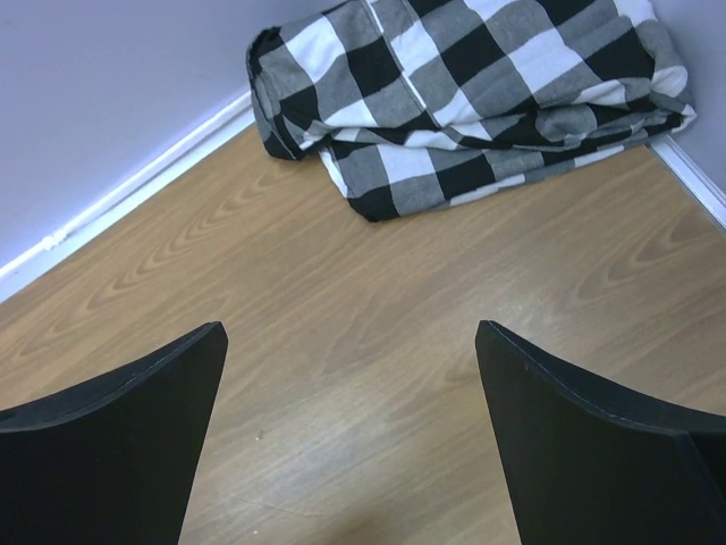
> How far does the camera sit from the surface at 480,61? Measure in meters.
0.342 m
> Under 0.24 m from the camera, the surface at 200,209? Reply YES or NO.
NO
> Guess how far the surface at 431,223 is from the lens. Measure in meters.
0.372 m
